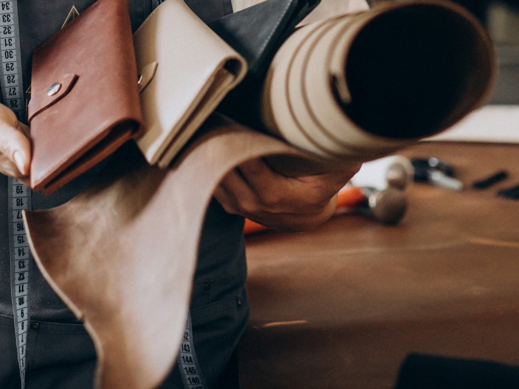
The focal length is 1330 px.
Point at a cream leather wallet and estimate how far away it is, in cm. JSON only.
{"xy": [181, 78], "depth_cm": 84.8}
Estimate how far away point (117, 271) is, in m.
0.850
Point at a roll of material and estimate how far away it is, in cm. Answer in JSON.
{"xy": [375, 82], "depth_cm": 83.0}
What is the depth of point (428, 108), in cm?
81.3
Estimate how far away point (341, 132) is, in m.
0.775
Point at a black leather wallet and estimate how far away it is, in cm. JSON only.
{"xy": [261, 45], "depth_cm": 83.9}
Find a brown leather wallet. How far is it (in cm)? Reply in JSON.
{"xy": [82, 93], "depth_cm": 88.4}
